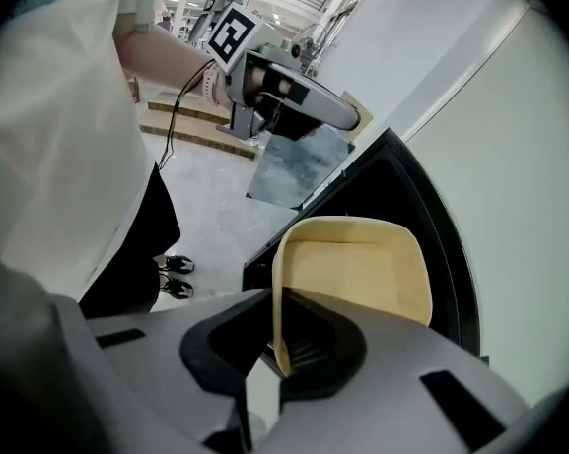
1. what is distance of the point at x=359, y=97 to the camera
82.1 cm from the camera.
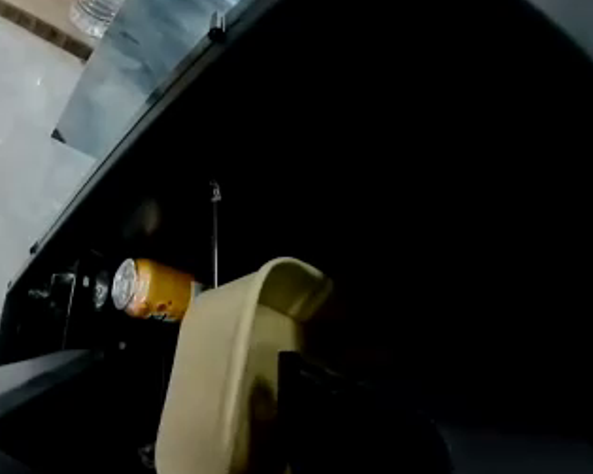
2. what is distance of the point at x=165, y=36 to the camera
58.2 cm from the camera.
